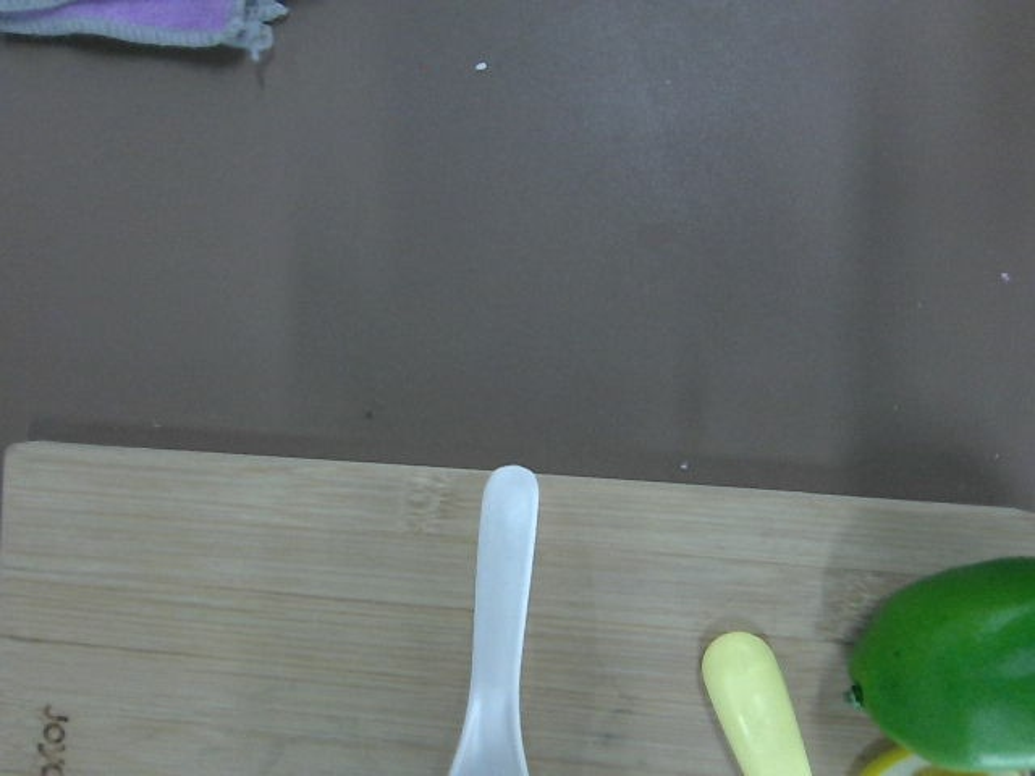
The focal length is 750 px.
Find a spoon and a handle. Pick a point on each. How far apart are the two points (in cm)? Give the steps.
Spoon: at (490, 750), depth ≈ 21.9 cm
Handle: at (746, 686), depth ≈ 21.7 cm
Difference in the image plane ≈ 7.7 cm
Depth difference = 21.9 - 21.7 = 0.2 cm
Distance = √(difference in the image plane² + depth difference²) = √(7.7² + 0.2²) = 7.7 cm
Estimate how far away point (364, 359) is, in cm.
25.3
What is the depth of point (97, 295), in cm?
26.1
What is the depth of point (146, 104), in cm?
26.0
